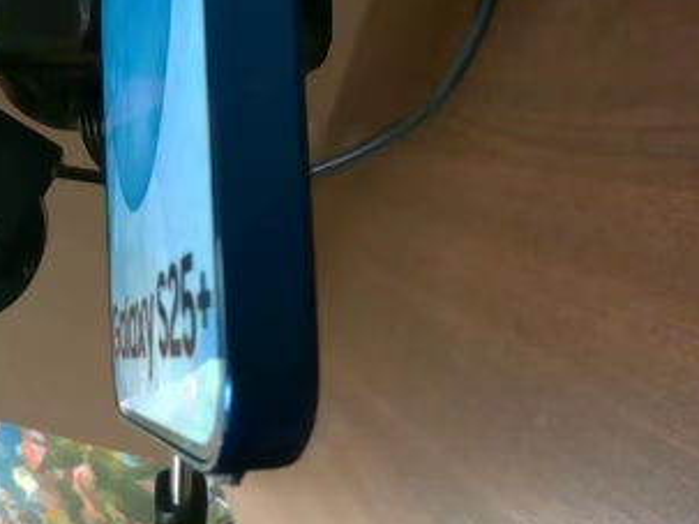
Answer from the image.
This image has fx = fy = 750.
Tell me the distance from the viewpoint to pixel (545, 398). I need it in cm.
Somewhere near 39.1 cm.
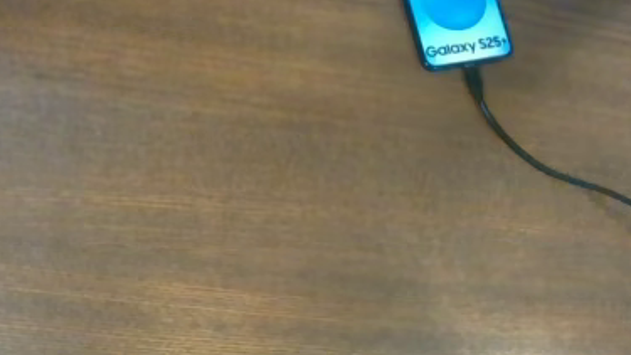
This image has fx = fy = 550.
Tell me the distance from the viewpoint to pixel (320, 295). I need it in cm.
Somewhere near 36.6 cm.
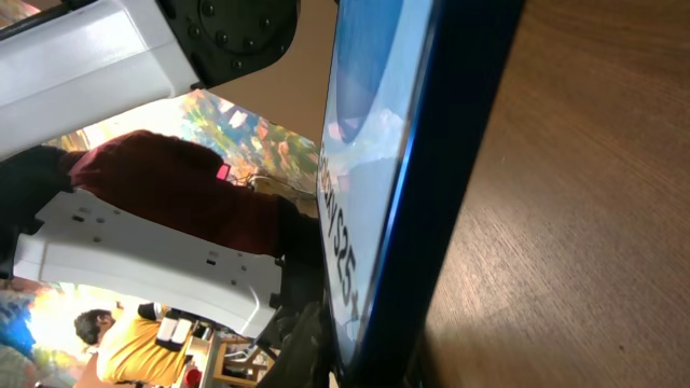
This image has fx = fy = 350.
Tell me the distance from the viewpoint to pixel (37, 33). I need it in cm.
Somewhere near 19.0 cm.
